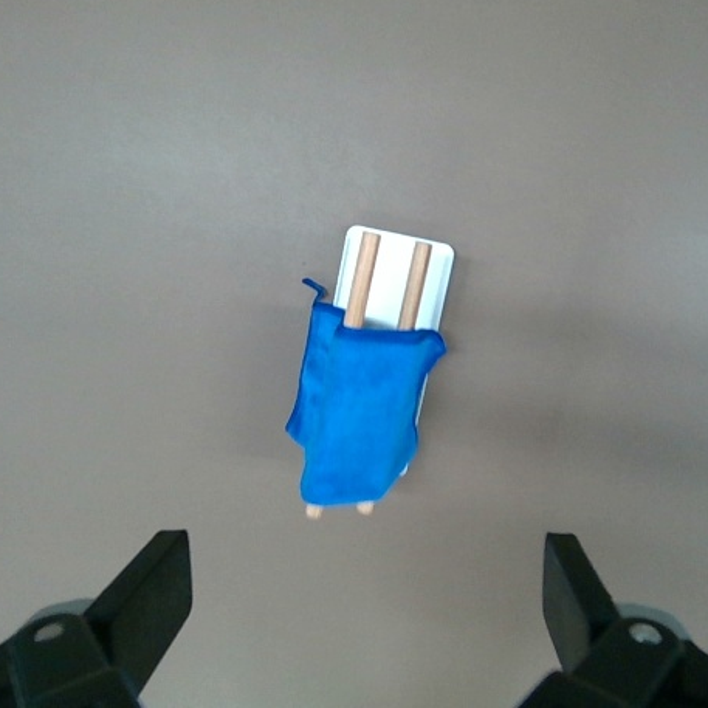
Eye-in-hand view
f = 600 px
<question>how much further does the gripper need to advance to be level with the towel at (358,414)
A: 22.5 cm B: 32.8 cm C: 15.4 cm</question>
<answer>B</answer>
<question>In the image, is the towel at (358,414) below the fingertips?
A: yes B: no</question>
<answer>B</answer>
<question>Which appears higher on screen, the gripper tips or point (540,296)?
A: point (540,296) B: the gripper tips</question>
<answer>A</answer>
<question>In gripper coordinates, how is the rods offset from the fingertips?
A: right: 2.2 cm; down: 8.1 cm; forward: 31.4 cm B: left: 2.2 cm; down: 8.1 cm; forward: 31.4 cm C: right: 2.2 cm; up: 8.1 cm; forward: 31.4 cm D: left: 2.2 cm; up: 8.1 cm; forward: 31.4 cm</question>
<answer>D</answer>
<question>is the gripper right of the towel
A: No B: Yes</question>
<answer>B</answer>
